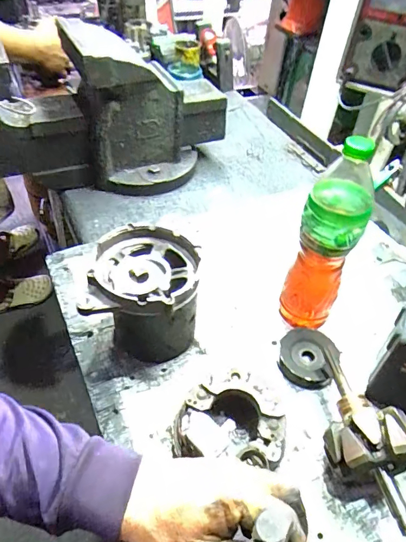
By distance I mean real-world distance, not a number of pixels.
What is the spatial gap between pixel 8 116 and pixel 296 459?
0.71m

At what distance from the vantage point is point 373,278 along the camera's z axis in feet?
2.16

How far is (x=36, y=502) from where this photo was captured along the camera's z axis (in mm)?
282

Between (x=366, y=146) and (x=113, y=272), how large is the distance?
0.32 meters

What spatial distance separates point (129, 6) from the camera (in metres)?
1.32

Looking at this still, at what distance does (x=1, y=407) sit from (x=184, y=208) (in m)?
0.57

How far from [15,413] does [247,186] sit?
0.70 meters

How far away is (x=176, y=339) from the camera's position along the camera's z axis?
20.71 inches

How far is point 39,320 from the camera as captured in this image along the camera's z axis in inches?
64.60

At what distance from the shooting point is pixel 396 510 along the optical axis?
39.0 centimetres

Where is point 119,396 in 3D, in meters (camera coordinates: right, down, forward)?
(-0.103, 0.156, 0.508)

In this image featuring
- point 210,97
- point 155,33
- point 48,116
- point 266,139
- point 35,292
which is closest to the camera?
point 48,116

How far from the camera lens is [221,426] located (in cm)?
40.9

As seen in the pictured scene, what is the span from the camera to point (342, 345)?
0.61 metres

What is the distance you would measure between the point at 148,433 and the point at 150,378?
73 mm

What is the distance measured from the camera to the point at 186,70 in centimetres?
110.7

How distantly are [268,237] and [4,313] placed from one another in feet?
4.03

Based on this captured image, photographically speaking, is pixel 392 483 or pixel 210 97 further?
pixel 210 97

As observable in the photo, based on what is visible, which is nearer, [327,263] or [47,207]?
[327,263]

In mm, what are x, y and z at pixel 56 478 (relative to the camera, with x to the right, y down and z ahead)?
(-101, 143, 281)

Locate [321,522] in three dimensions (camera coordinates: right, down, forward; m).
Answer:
(0.123, 0.260, 0.423)

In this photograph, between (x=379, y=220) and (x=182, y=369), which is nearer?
(x=182, y=369)

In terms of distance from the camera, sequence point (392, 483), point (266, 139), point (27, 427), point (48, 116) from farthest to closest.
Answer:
point (266, 139)
point (48, 116)
point (392, 483)
point (27, 427)
